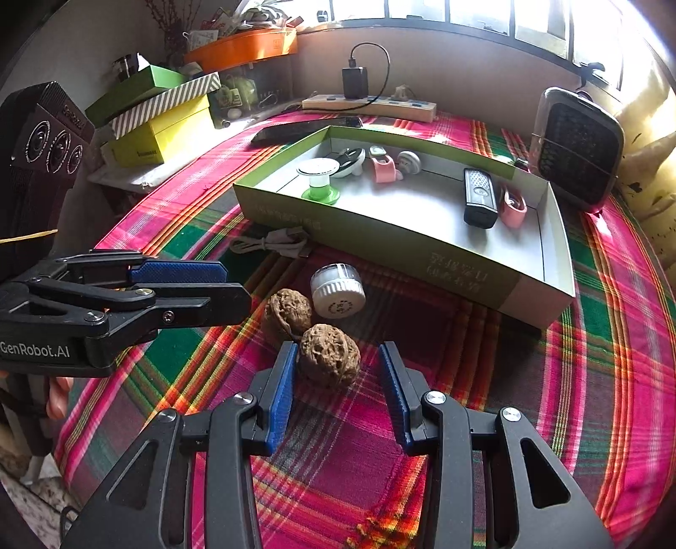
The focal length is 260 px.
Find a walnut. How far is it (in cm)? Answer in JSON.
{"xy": [329, 359], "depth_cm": 10.2}
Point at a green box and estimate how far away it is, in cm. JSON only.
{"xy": [531, 262], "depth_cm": 15.5}
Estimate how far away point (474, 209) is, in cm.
16.8
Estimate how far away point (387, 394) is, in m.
0.094
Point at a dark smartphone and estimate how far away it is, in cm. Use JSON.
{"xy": [280, 134], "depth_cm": 32.2}
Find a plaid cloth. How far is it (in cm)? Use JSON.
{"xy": [315, 481], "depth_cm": 9.1}
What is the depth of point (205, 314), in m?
0.096
